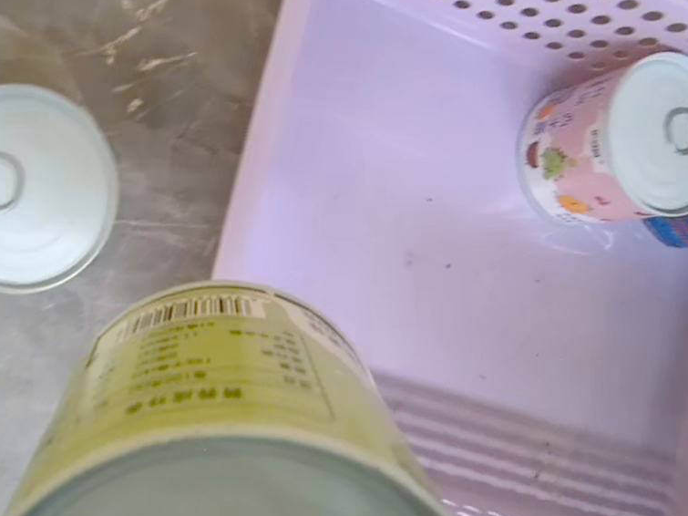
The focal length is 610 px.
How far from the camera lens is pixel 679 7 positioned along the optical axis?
325 mm

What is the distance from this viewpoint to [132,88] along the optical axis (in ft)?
0.956

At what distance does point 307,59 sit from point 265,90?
0.328 feet

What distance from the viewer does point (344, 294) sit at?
1.102 feet

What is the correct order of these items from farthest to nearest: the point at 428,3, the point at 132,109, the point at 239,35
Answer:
the point at 428,3 > the point at 239,35 > the point at 132,109

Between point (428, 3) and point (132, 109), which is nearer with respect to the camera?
point (132, 109)

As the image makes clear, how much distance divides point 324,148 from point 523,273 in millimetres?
138

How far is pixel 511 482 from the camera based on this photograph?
37.7 centimetres

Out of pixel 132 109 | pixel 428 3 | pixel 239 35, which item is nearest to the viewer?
pixel 132 109

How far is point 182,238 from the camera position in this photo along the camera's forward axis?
300 millimetres

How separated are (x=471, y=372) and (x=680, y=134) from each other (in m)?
0.151

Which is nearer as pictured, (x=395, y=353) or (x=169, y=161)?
(x=169, y=161)

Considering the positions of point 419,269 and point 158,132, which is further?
point 419,269

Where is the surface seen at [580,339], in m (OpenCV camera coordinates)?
(0.133, 0.046, 0.399)

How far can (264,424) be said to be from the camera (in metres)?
0.075

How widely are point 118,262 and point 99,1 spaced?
0.396 feet

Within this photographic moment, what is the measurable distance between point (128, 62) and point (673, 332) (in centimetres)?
35.7

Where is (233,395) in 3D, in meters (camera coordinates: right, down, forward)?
(-0.015, 0.017, 0.080)

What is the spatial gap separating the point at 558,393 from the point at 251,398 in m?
0.344

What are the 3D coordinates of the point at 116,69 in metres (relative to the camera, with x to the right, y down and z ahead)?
(-0.114, -0.088, 0.288)

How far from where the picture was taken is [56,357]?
27.2cm

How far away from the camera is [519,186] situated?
384 millimetres

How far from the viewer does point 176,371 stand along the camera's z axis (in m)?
0.085
